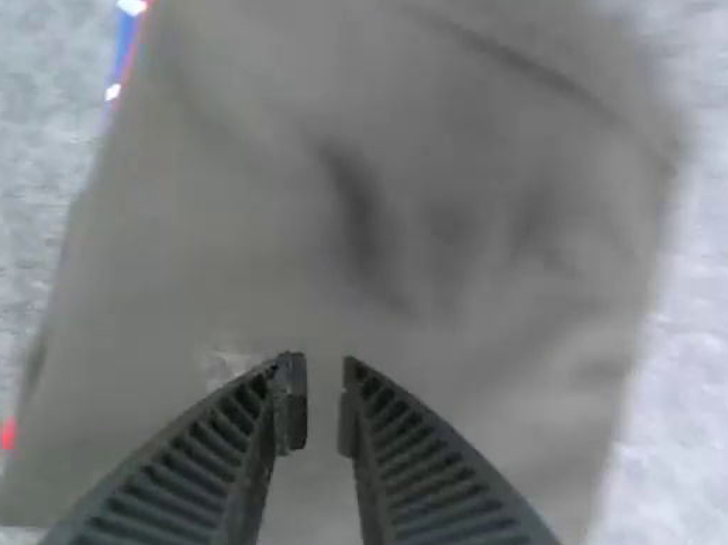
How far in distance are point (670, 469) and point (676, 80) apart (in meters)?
0.15

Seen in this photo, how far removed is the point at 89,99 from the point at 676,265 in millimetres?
213

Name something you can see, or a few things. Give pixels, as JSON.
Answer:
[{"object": "dark shirt", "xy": [369, 185]}]

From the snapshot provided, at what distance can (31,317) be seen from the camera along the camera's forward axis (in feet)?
0.65

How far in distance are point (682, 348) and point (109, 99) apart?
0.23 metres

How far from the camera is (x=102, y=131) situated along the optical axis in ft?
0.62

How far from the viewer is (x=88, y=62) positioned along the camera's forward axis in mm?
183

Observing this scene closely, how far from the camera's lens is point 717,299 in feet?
0.83

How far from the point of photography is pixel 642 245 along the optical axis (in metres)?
0.24

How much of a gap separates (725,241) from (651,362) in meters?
0.05

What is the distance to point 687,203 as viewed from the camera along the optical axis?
241mm

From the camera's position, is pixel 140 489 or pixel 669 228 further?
pixel 669 228

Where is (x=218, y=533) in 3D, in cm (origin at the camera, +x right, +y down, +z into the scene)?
(-1.9, 3.5, 8.5)

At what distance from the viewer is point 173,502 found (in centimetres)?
8.7

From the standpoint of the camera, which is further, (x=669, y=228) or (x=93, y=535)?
(x=669, y=228)

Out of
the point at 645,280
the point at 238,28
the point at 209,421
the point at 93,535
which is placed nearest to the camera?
the point at 93,535

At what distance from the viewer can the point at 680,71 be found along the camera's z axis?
22.6 centimetres

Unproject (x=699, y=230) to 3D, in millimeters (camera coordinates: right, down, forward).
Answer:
(125, -16, 245)
